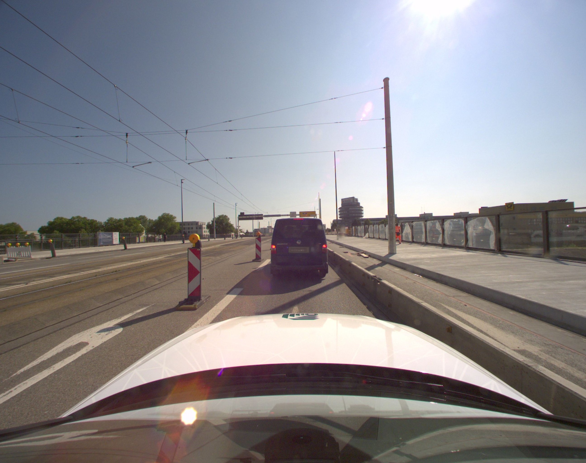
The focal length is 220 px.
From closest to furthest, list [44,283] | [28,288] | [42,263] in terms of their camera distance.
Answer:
[28,288] → [44,283] → [42,263]

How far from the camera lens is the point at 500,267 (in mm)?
7009

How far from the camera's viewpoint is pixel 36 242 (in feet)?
75.0

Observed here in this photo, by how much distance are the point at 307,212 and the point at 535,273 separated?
240ft

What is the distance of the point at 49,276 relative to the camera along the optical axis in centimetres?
741

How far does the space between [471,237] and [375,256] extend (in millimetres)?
5437

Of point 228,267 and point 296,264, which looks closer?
point 296,264

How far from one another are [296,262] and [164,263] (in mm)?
6585

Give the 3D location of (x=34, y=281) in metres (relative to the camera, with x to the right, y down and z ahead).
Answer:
(-7.73, 1.49, 6.47)

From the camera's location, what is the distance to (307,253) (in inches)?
265

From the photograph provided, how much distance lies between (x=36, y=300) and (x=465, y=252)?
15145mm

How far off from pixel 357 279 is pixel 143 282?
5.95m

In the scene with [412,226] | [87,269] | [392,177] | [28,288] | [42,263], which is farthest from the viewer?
[412,226]

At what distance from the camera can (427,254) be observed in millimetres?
10880

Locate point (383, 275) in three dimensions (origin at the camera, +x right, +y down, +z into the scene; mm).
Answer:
(2954, 1513, 7513)

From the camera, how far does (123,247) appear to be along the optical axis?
28832 mm

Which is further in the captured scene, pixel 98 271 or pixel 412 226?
pixel 412 226

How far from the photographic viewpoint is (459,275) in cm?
630

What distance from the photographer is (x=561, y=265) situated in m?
6.79

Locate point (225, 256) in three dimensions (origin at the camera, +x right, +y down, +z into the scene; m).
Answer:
(-4.20, 1.54, 12.93)

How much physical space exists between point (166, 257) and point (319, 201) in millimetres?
48324

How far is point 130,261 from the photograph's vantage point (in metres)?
10.6

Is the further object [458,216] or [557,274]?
[458,216]
